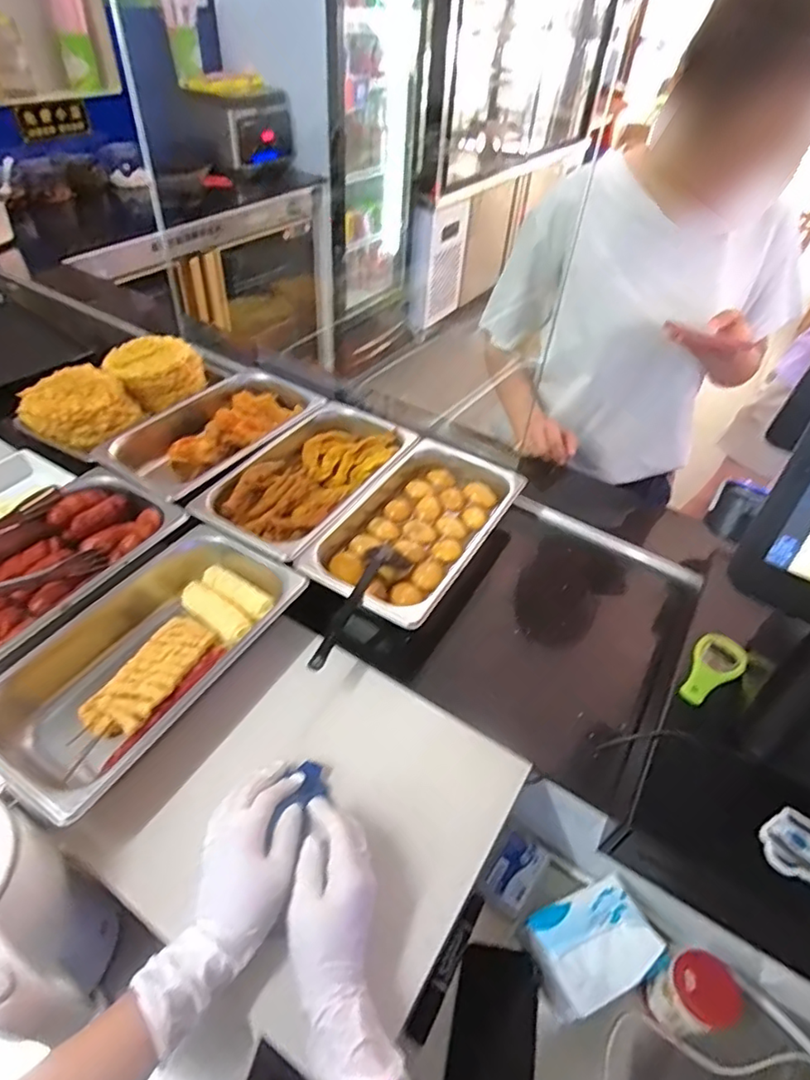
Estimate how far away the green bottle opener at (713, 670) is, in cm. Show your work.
Endpoints: (726, 636), (696, 707)
Real size ≈ 7.6 cm
Apparent size = √((726 - 696)² + (707 - 636)²) = 77 px
Focal length ≈ 580 px
Distance = focal length × real size / apparent size = 580 × 7.6 / 77 = 57.2 cm
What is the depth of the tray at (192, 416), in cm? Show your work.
Endpoints: (94, 455), (324, 401)
Real size ≈ 36.7 cm
Apparent size = √((324 - 94)² + (455 - 401)²) = 236 px
Distance = focal length × real size / apparent size = 580 × 36.7 / 236 = 90.2 cm
